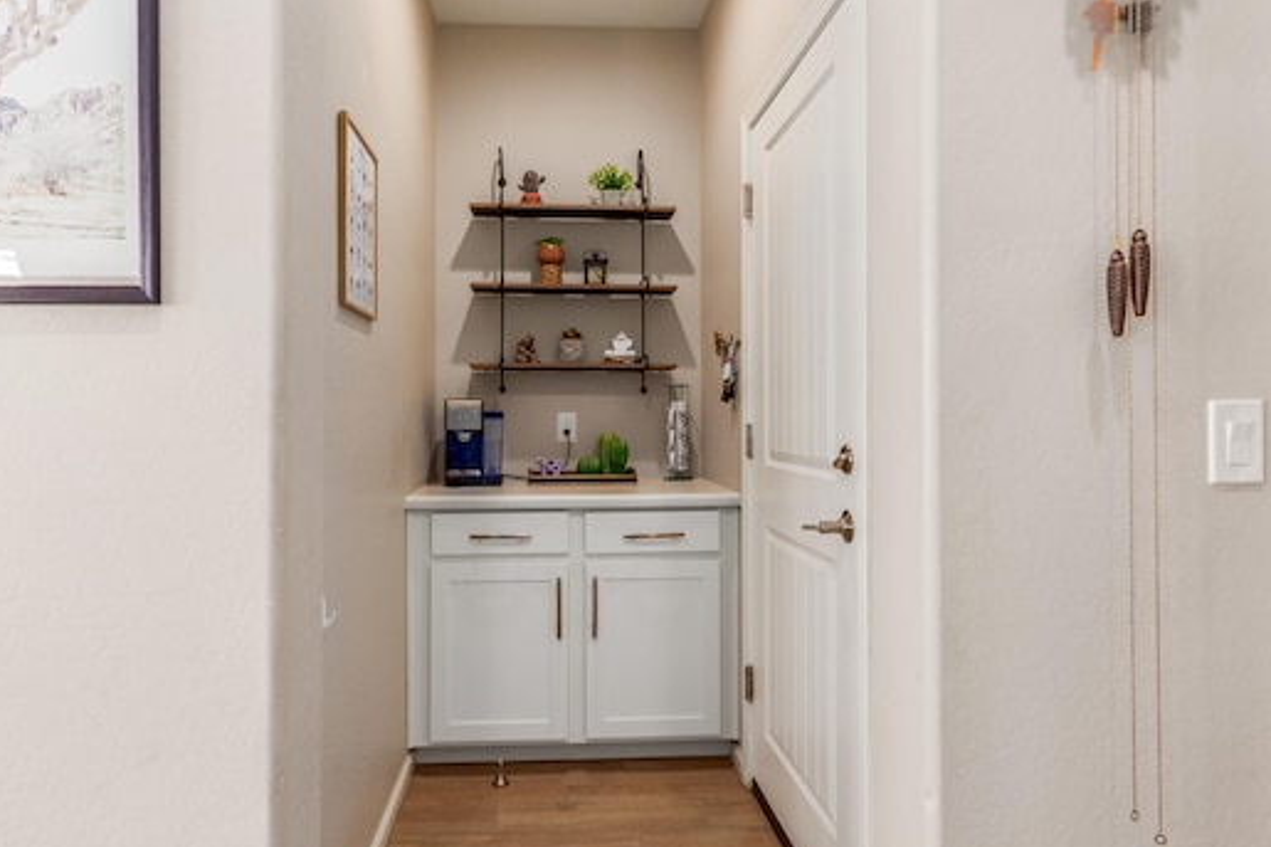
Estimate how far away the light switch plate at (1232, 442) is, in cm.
136.6
